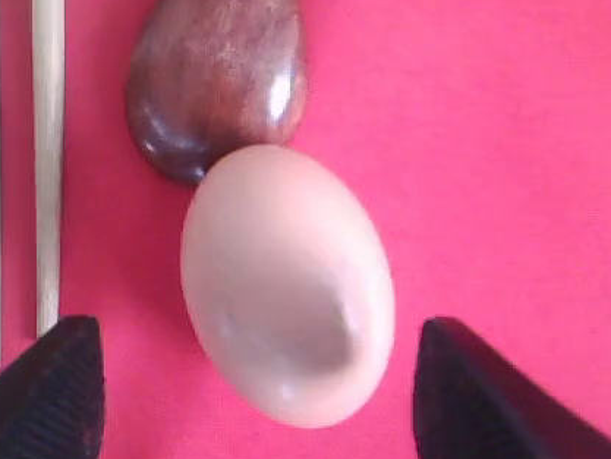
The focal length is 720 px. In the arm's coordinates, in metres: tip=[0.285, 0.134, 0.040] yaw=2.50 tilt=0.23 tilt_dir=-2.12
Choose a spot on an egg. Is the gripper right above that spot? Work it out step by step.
Egg: pixel (287, 282)
Spot straight below the gripper: (264, 340)
Offset right in the image: about 0.004 m
Offset up in the image: about 0.011 m
Image right, in the arm's axes = (cos(yaw), sin(yaw)) = (cos(2.50), sin(2.50)) = (-0.801, 0.598)
Image up, in the arm's axes = (-sin(yaw), cos(yaw)) = (-0.598, -0.801)
Move = offset right * image right + offset up * image up = 0.004 * (-0.801, 0.598) + 0.011 * (-0.598, -0.801) = (-0.010, -0.006) m
Goal = tip + move = (0.285, 0.134) + (-0.010, -0.006) = (0.275, 0.128) m
Length of the move = sqrt((-0.010)^2 + (-0.006)^2) = 0.012 m
Lined up (within 0.02 m)? 0.012 < 0.02, so yes
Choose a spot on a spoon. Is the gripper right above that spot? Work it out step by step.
Spoon: pixel (219, 65)
Spot straight below the gripper: (264, 340)
Offset right in the image: about -0.011 m
Offset up in the image: about 0.051 m
Image right, in the arm's axes = (cos(yaw), sin(yaw)) = (cos(2.50), sin(2.50)) = (-0.801, 0.598)
Image up, in the arm's axes = (-sin(yaw), cos(yaw)) = (-0.598, -0.801)
Move = offset right * image right + offset up * image up = -0.011 * (-0.801, 0.598) + 0.051 * (-0.598, -0.801) = (-0.022, -0.047) m
Goal = tip + move = (0.285, 0.134) + (-0.022, -0.047) = (0.263, 0.087) m
Length of the move = sqrt((-0.022)^2 + (-0.047)^2) = 0.052 m
Lined up (within 0.02 m)? 0.052 >= 0.02, so no
